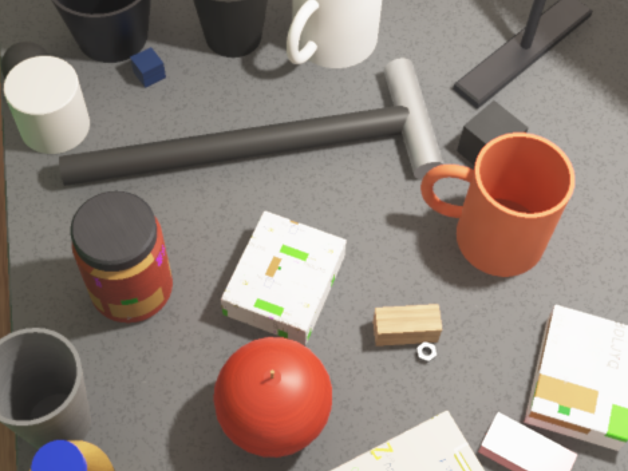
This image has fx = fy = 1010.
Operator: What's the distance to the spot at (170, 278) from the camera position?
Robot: 0.782m
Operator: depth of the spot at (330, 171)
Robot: 0.856m
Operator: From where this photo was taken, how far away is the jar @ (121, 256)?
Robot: 0.699m
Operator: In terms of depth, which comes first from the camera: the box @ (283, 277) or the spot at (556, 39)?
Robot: the box @ (283, 277)
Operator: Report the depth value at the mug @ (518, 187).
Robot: 0.822m
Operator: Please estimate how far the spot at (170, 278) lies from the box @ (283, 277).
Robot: 0.088m
